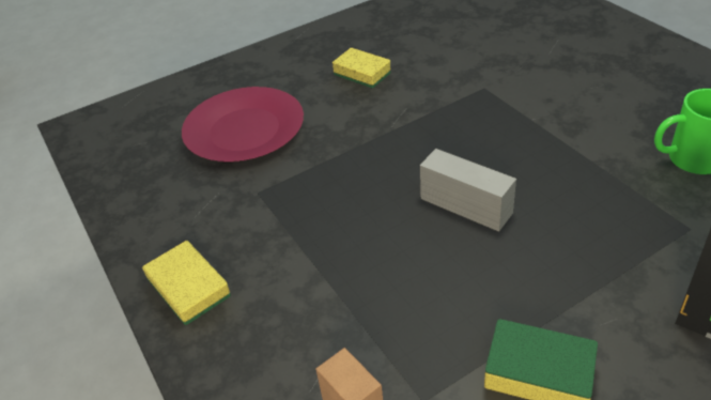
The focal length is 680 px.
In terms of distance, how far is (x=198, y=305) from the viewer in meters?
0.873

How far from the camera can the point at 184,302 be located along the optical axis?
87.0 cm

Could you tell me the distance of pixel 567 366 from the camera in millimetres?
745

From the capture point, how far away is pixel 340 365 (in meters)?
0.734

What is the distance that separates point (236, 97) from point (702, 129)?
29.67 inches

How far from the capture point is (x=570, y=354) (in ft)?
2.479

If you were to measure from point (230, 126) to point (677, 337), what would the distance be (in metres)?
0.756

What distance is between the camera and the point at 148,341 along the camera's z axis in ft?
2.837

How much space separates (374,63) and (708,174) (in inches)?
22.76

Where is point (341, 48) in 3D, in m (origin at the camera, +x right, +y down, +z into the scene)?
(-0.027, -0.297, 1.335)

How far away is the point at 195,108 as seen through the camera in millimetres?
1194

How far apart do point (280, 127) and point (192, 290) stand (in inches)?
14.59

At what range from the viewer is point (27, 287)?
182.8cm

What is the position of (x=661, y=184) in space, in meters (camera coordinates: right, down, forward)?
(0.445, -0.023, 0.987)

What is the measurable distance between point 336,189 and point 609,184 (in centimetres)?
40.4

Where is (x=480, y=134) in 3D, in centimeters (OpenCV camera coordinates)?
(20.3, -10.7, 110.5)

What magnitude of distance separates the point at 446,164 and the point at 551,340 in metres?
0.296

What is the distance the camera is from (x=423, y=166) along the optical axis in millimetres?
960

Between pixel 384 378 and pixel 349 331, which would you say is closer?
pixel 384 378
